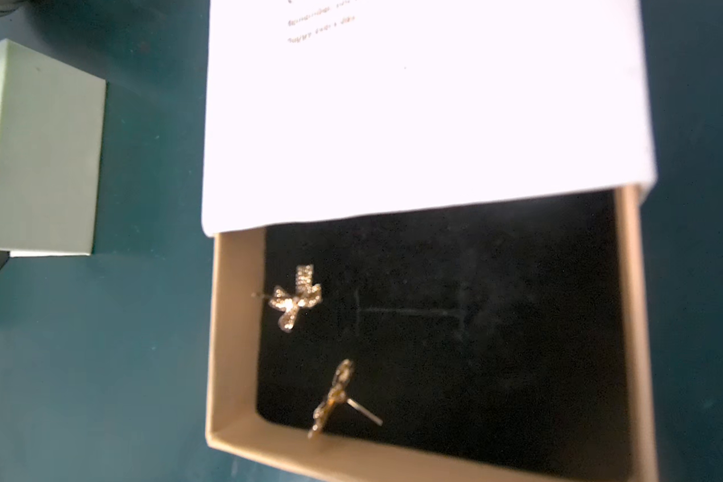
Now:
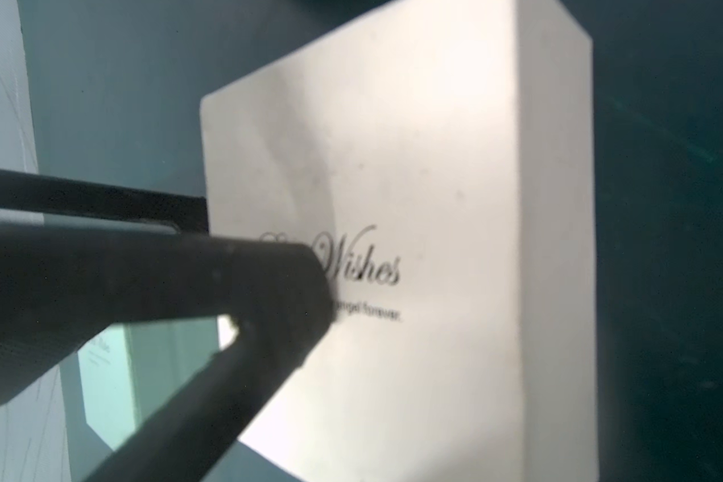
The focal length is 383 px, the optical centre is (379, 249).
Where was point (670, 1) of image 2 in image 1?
[126, 73]
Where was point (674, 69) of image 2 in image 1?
[125, 95]
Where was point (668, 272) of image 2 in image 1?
[117, 167]
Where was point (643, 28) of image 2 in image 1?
[120, 81]
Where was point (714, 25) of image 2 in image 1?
[132, 82]
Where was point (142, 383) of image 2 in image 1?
out of view
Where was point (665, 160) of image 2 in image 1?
[120, 126]
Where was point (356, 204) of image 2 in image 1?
out of view
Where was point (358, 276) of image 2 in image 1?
out of view
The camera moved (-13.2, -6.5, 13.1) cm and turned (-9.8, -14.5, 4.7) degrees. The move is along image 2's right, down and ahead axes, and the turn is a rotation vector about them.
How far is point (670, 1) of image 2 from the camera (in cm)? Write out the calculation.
Same point in image 1: (126, 73)
Lens distortion: small, but non-square pixels can throw off triangulation
Depth by eye ≈ 6.5 cm
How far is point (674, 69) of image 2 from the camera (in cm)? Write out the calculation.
Same point in image 1: (125, 95)
Lens distortion: small, but non-square pixels can throw off triangulation
Depth by eye ≈ 6.5 cm
